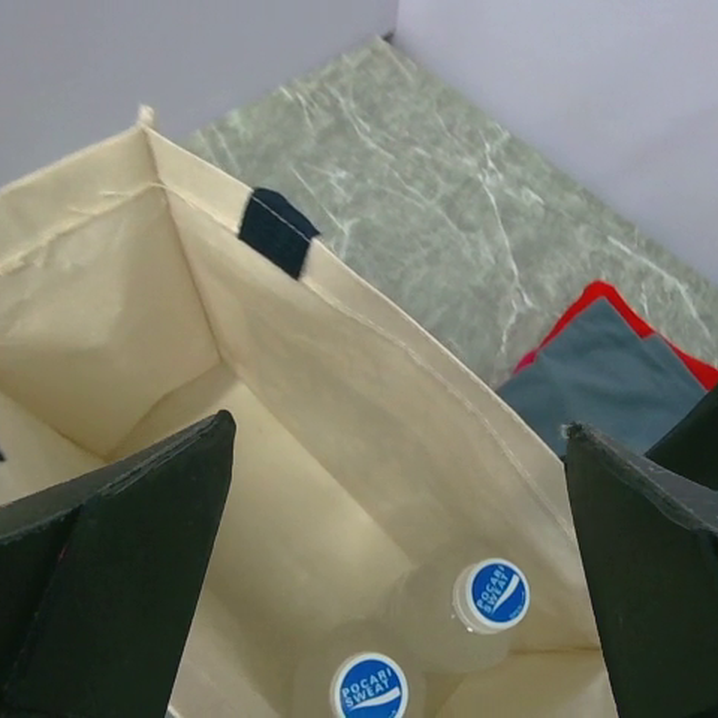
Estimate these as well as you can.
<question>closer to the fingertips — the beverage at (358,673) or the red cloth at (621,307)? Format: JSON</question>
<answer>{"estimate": "beverage"}</answer>
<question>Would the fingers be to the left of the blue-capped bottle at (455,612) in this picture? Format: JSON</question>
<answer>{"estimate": true}</answer>
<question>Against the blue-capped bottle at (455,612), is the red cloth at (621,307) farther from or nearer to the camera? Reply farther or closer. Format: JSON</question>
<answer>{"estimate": "farther"}</answer>
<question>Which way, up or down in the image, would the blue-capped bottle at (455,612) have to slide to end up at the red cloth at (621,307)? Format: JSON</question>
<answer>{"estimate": "up"}</answer>
